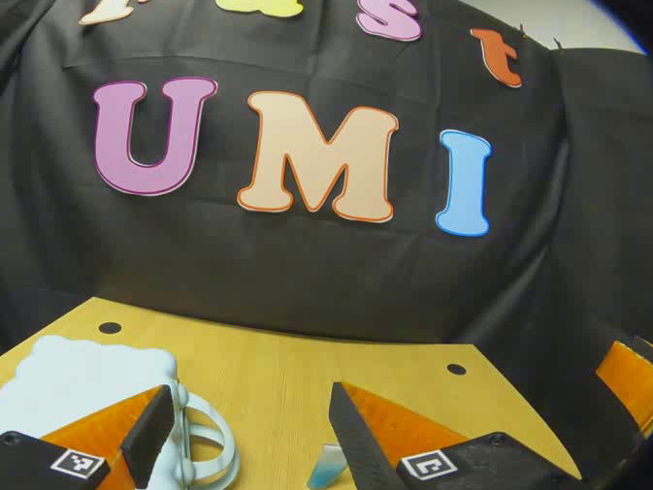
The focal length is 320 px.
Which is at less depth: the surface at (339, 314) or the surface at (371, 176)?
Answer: surface at (371, 176)
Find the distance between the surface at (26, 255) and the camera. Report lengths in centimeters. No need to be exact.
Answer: 53
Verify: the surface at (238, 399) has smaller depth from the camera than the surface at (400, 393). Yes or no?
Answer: yes
